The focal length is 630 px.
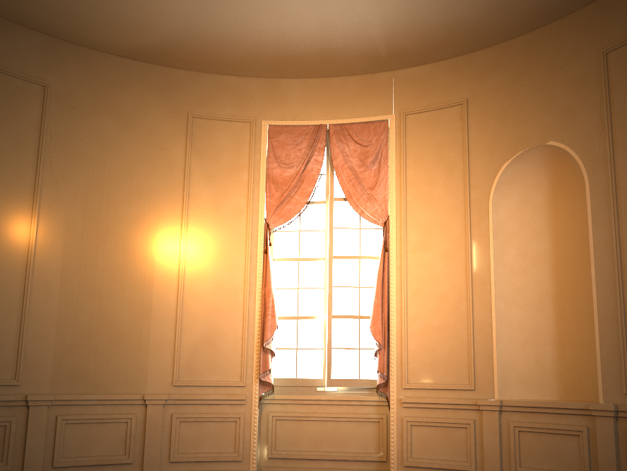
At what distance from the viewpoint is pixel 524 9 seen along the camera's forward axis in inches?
218

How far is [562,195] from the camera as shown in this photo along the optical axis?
5.80 meters

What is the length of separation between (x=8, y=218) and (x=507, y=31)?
4853 millimetres

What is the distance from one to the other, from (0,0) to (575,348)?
591 cm

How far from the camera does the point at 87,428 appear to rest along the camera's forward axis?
5744mm

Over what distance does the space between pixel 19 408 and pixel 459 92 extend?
5.01 m

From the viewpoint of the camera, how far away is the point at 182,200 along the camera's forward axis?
21.3 feet

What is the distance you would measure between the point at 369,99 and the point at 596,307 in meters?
3.17

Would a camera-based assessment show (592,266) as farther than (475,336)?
No

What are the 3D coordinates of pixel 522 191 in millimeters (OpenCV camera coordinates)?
(1998, -423, 5952)

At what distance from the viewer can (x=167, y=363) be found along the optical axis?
20.1 ft

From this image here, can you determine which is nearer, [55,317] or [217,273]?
[55,317]

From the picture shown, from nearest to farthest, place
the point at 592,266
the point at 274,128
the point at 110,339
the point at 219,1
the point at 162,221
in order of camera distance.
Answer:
the point at 592,266, the point at 219,1, the point at 110,339, the point at 162,221, the point at 274,128

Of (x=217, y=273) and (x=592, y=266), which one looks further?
(x=217, y=273)

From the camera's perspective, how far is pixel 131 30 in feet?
20.0

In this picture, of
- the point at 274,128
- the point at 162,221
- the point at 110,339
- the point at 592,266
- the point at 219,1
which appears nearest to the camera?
the point at 592,266

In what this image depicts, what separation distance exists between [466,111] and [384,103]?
91 centimetres

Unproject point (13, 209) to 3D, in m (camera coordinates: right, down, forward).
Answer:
(-2.67, -0.23, 5.74)

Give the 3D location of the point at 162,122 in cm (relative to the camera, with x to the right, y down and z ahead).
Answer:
(-156, -116, 661)

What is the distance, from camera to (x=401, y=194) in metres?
6.34

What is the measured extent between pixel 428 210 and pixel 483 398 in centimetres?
188

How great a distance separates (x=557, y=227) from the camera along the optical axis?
5.80 metres

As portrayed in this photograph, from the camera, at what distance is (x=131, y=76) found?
21.6 ft
